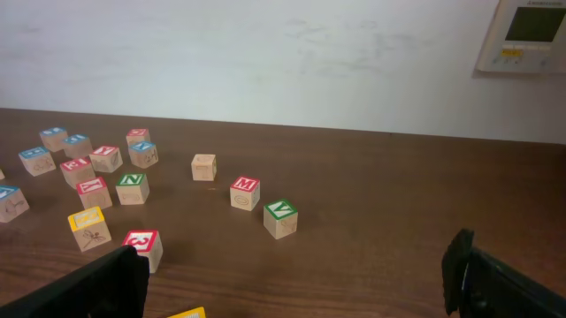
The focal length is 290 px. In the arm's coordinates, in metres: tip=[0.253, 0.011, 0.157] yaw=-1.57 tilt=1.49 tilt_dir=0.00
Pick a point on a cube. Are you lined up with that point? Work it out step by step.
Cube: at (279, 212)
Going straight down, the gripper lands: below the picture
Gap right in the picture ≈ 0.001 m
Gap up in the picture ≈ 0.192 m
Picture right, in the arm's axes = (cos(yaw), sin(yaw)) = (cos(-1.57), sin(-1.57)) = (0.001, -1.000)
Picture up, in the arm's axes = (-sin(yaw), cos(yaw)) = (1.000, 0.001)
Move = gap right × picture right + gap up × picture up = 0.001 × (0.001, -1.000) + 0.192 × (1.000, 0.001) = (0.192, -0.001) m
Goal = tip + move = (0.253, 0.011) + (0.192, -0.001) = (0.445, 0.010) m
Length of the move = √(0.192² + (-0.001)²) = 0.192 m
Lined up (within 0.02 m)? 0.192 ≥ 0.02, so no
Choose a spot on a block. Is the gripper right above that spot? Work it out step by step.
Block: at (87, 222)
Going straight down, the gripper lands: below the picture
Gap right in the picture ≈ -0.205 m
Gap up in the picture ≈ 0.165 m
Picture right, in the arm's axes = (cos(yaw), sin(yaw)) = (cos(-1.57), sin(-1.57)) = (0.001, -1.000)
Picture up, in the arm's axes = (-sin(yaw), cos(yaw)) = (1.000, 0.001)
Move = gap right × picture right + gap up × picture up = -0.205 × (0.001, -1.000) + 0.165 × (1.000, 0.001) = (0.165, 0.205) m
Goal = tip + move = (0.253, 0.011) + (0.165, 0.205) = (0.418, 0.216) m
Length of the move = √(0.165² + 0.205²) = 0.263 m
Lined up (within 0.02 m)? 0.263 ≥ 0.02, so no
